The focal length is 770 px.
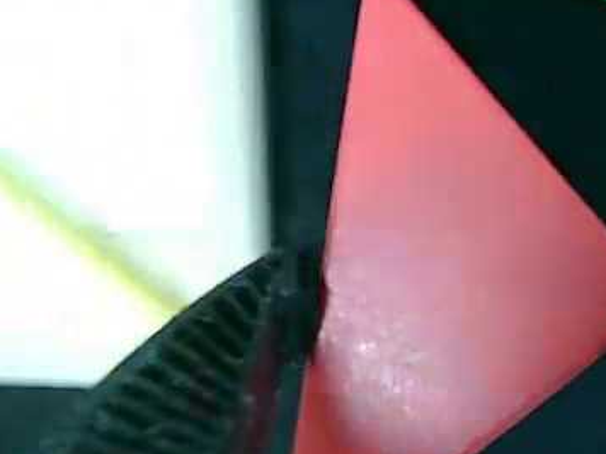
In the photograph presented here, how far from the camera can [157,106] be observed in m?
0.15

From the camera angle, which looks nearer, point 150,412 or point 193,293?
point 150,412

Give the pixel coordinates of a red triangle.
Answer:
(433,192)

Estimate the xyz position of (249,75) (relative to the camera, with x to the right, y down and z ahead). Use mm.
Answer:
(-10, -29, 146)

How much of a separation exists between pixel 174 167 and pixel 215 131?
1.2 cm

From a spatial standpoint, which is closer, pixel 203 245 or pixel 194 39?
pixel 194 39

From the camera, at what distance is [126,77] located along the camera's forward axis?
0.486 feet

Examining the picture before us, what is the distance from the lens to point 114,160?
157 millimetres

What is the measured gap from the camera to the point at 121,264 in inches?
6.64

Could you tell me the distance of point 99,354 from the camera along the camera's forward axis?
0.593 ft

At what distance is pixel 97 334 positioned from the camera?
17.8 centimetres

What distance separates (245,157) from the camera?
15.4 cm

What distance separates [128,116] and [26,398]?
7.8 cm

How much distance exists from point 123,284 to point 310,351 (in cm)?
5.8

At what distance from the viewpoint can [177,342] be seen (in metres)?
0.11

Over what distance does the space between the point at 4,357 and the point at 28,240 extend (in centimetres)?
3.2

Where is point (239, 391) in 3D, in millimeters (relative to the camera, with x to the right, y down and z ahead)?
(-8, 20, 99)

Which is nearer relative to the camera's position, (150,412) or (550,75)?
(150,412)
